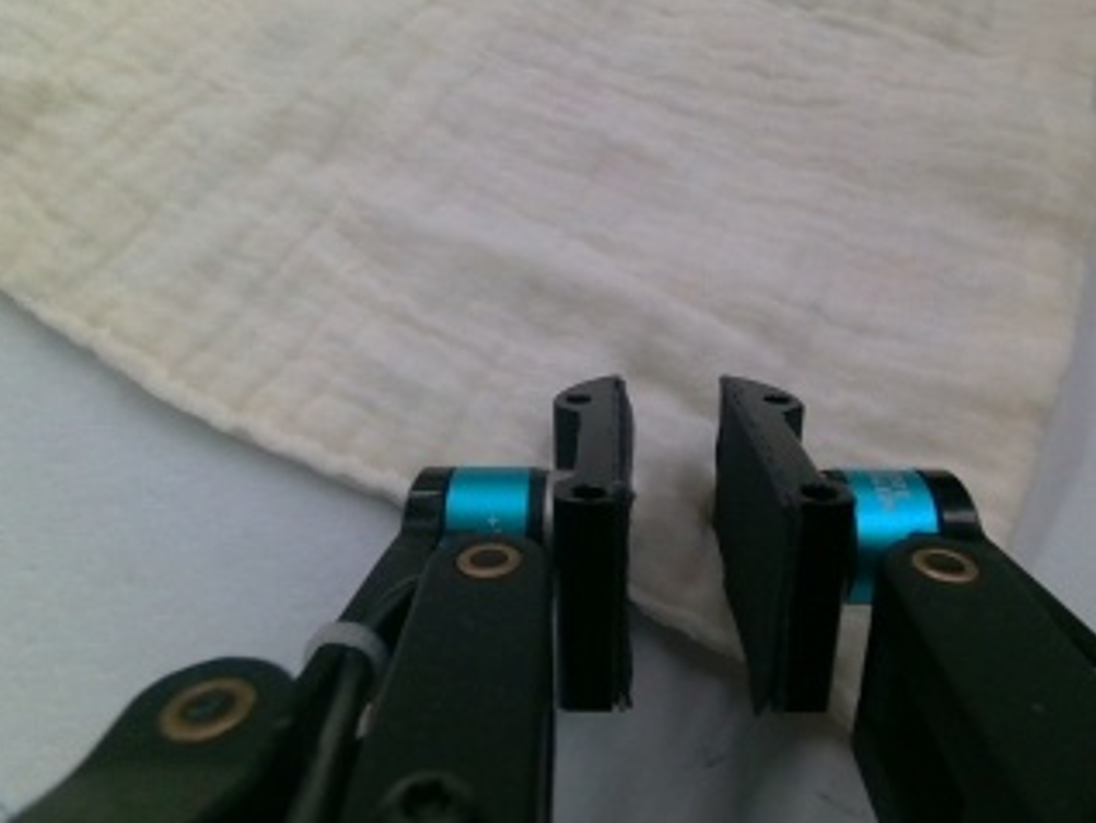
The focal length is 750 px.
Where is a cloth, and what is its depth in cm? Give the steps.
Pixel: (375, 209)
Edges: (50, 323), (1070, 323)
Size in the image = 1070 - 50 = 1020 px
True size: about 17.5 cm
Depth = focal length * true size / size in the image = 750 * 17.5 / 1020 = 12.9 cm
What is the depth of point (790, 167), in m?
0.144
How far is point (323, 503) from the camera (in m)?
0.111
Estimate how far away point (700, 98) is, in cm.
15.4
